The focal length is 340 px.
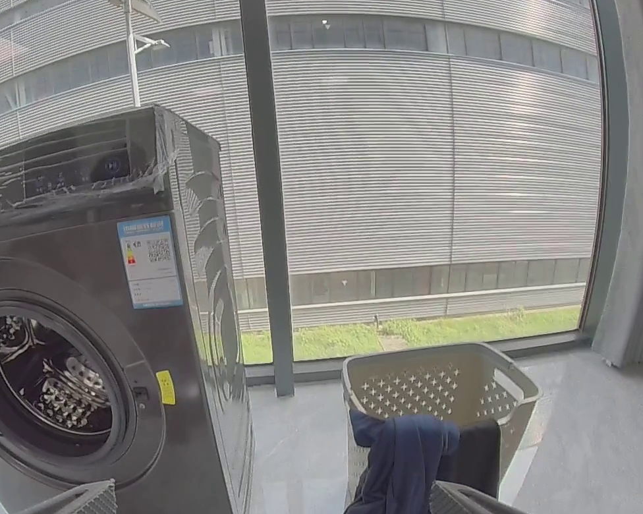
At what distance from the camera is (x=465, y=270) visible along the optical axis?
4.368 ft

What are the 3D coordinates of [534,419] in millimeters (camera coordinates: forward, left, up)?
(975, -725, -501)

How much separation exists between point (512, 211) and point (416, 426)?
1.099m

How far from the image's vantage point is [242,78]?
1.013 m

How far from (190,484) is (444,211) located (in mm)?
1173

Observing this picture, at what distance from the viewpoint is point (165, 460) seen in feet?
1.446

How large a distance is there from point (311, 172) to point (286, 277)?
36.7 centimetres

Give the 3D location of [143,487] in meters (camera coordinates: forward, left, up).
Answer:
(0.450, 0.299, -0.394)

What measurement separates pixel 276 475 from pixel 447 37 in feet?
4.925

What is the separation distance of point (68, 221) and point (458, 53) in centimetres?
130.8

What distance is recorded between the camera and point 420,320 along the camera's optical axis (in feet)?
4.433

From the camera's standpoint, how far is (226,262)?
68.8cm

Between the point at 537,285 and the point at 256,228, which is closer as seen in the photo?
the point at 256,228

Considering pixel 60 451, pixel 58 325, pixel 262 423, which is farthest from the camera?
pixel 262 423

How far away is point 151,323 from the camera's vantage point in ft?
1.277

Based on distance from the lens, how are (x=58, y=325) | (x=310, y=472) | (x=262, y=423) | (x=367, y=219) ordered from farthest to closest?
(x=367, y=219), (x=262, y=423), (x=310, y=472), (x=58, y=325)

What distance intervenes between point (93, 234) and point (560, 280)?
1.730 m

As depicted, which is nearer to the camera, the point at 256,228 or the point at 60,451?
the point at 60,451

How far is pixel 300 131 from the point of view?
112.0cm

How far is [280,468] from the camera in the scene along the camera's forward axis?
2.681 ft

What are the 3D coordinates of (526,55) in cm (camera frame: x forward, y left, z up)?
(117.2, -80.5, 78.9)

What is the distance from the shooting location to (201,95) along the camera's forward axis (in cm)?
101.6
